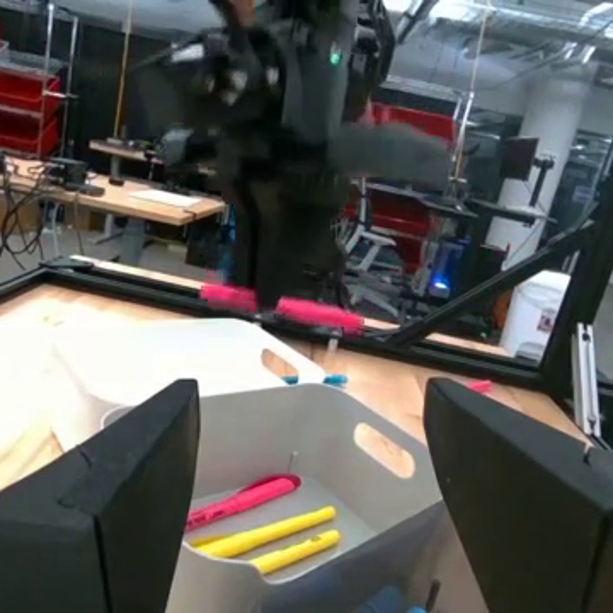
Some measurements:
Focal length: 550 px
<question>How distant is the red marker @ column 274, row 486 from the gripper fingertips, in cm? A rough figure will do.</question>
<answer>32 cm</answer>
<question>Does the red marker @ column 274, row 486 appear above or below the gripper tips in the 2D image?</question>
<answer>below</answer>
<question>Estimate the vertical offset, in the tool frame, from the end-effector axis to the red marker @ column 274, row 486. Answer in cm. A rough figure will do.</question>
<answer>21 cm down</answer>
